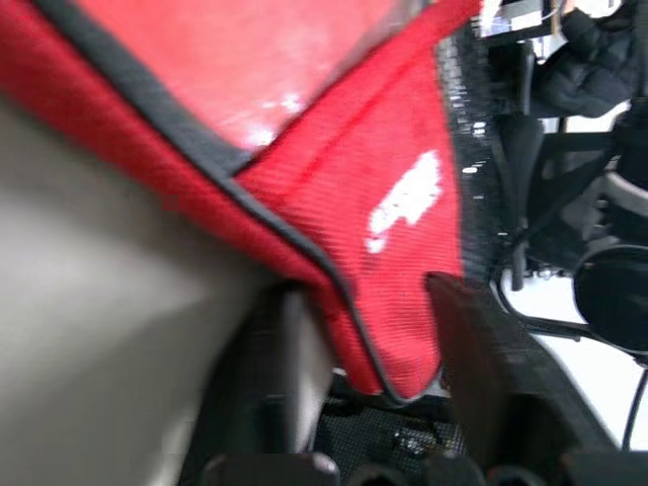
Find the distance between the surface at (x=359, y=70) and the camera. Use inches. 4.2 in.
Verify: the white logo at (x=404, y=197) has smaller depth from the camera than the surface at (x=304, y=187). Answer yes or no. No.
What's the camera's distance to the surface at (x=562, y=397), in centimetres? 6.7 cm.
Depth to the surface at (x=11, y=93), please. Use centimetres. 7.3 cm.
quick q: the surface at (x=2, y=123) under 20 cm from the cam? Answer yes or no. Yes.
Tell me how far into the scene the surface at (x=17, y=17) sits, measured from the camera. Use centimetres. 6.3 cm.
